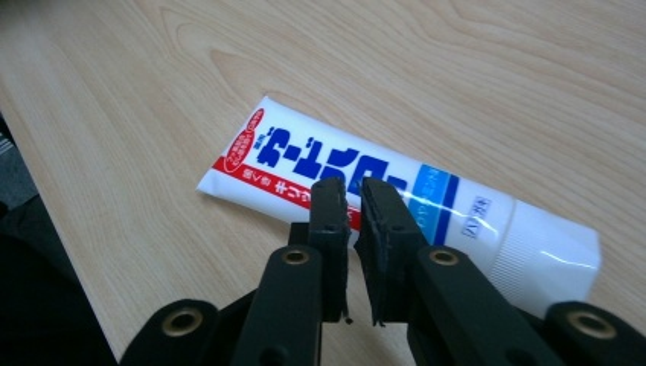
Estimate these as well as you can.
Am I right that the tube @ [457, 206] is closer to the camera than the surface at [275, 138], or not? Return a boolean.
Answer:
True
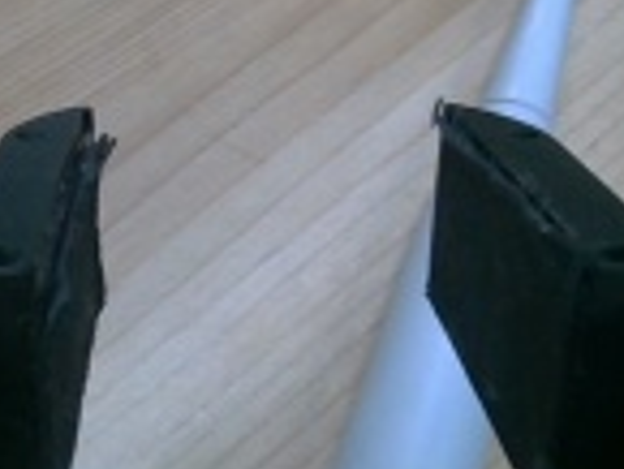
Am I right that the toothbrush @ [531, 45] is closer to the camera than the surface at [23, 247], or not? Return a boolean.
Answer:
False
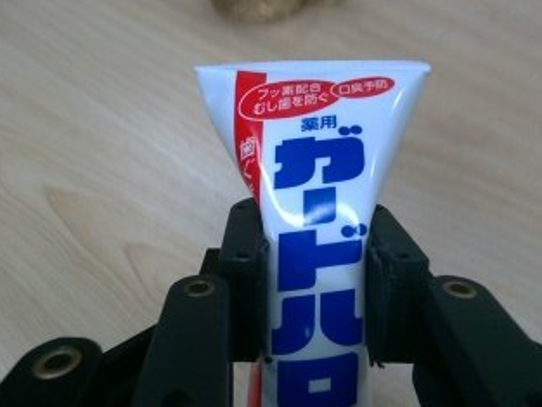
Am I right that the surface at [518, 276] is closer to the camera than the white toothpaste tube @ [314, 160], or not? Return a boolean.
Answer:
False
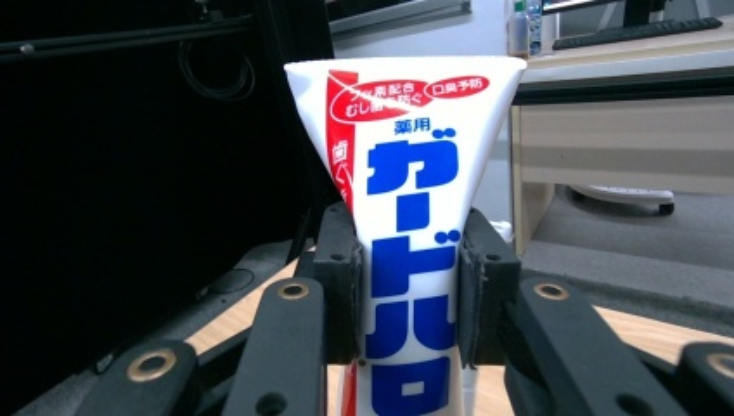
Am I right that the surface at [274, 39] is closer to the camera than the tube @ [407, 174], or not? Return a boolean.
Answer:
False
